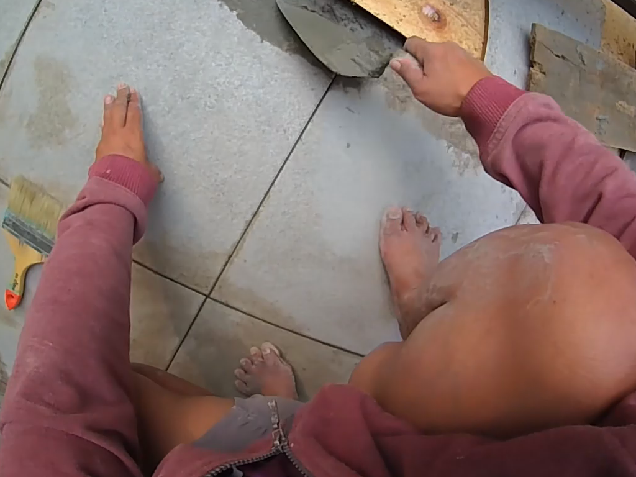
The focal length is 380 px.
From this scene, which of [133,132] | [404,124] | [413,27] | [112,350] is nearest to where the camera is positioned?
[112,350]

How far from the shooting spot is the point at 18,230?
39.8 cm

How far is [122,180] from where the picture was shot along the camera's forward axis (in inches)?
13.03

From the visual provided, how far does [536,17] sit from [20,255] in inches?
33.96

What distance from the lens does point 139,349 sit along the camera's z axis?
52.8 cm

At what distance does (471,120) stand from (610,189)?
147mm

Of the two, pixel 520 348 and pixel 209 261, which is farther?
pixel 209 261

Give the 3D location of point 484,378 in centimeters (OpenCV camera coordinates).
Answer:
(7.6, 6.7, 15.6)

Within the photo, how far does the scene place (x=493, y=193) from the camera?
564 mm

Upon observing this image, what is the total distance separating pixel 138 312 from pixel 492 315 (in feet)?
1.59

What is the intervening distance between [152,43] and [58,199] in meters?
0.24

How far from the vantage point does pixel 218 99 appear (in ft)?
1.39

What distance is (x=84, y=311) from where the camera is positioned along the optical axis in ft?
0.74

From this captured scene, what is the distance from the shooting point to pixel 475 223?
0.58 metres

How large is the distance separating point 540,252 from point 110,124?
411mm

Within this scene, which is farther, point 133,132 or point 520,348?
point 133,132

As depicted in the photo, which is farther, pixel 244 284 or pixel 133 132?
pixel 244 284

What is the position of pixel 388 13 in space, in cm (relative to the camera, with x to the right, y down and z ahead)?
(9.2, -27.8, 41.1)

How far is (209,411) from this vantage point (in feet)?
1.07

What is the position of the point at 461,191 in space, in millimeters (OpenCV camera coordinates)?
(217, -66, 547)

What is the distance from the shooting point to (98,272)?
0.840 feet

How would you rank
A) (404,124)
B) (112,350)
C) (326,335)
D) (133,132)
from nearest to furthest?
1. (112,350)
2. (133,132)
3. (404,124)
4. (326,335)

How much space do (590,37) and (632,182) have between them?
1.679 feet
